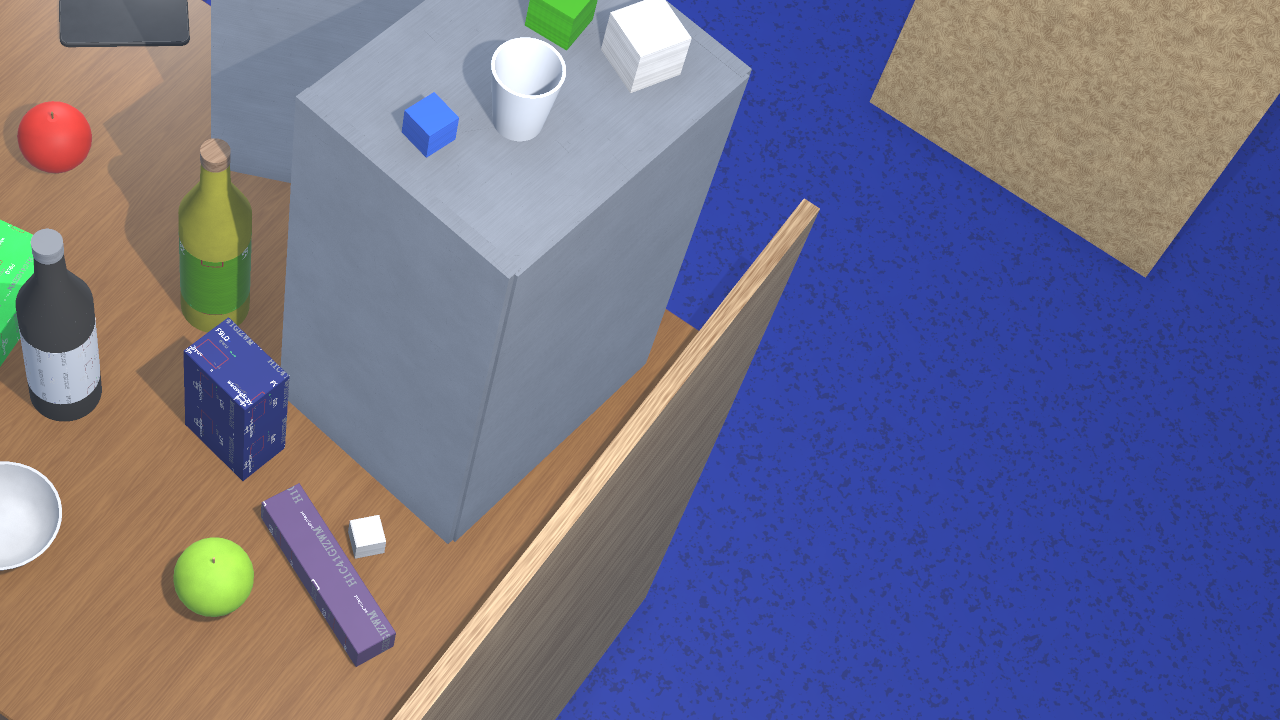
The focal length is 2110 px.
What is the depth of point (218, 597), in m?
2.131
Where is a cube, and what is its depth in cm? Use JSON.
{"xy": [367, 536], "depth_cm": 222.3}
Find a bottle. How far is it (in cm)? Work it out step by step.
Location: (215, 244)
Edge pixels: (179, 235), (251, 235)
Apparent size = 251 - 179 = 72 px
Actual size ~ 7.4 cm
Distance = focal length * actual size / apparent size = 2110 * 7.4 / 72 = 216.9 cm
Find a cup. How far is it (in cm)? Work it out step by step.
Location: (524, 86)
Edge pixels: (528, 38), (528, 139)
Apparent size = 139 - 38 = 101 px
Actual size ~ 8.8 cm
Distance = focal length * actual size / apparent size = 2110 * 8.8 / 101 = 183.8 cm
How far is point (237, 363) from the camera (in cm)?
214.7
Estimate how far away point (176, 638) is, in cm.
216.6
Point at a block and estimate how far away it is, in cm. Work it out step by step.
Location: (645, 43)
Edge pixels: (607, 57), (684, 28)
Apparent size = sqrt((684 - 607)**2 + (57 - 28)**2) = 82 px
Actual size ~ 7.6 cm
Distance = focal length * actual size / apparent size = 2110 * 7.6 / 82 = 195.6 cm
